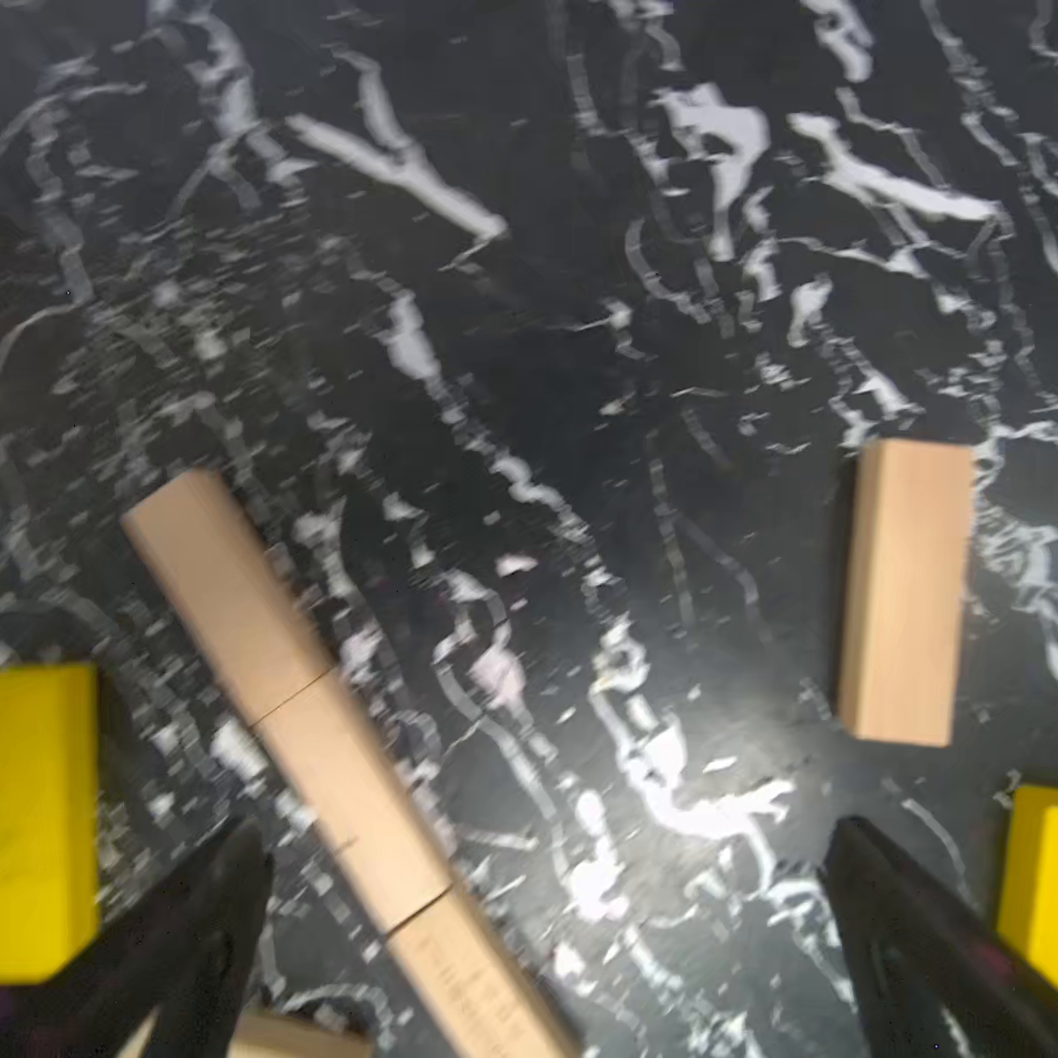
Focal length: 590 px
Question: How much does the tan block @ 195,538 measure along its longest side in centimeters? Format: JSON
Answer: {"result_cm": 7.5}

